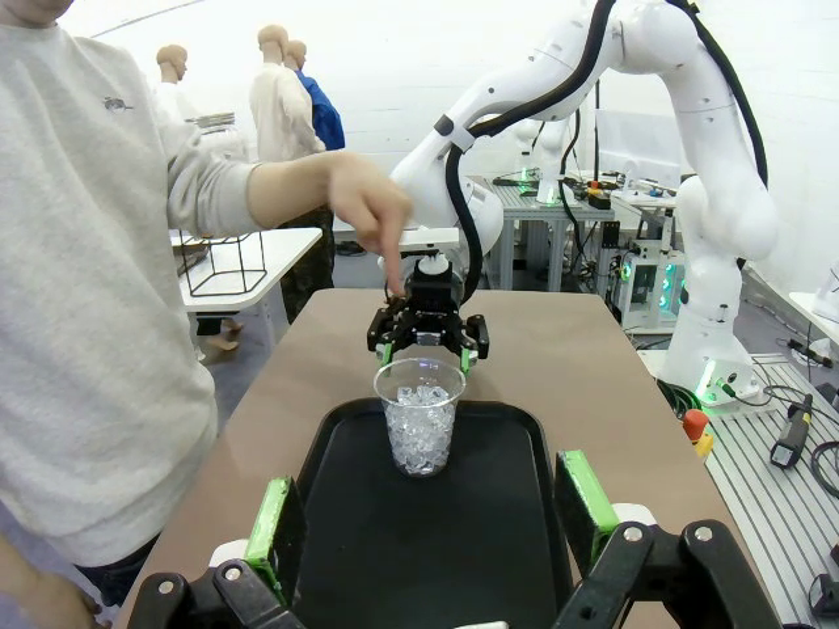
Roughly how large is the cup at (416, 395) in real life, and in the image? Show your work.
True size ≈ 12.1 cm
Edges: (398, 467), (426, 357)
Size in pixels = √((426 - 398)² + (467 - 357)²) = 114 px
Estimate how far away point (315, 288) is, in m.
2.530
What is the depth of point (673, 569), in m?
0.087
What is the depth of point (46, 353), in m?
0.299
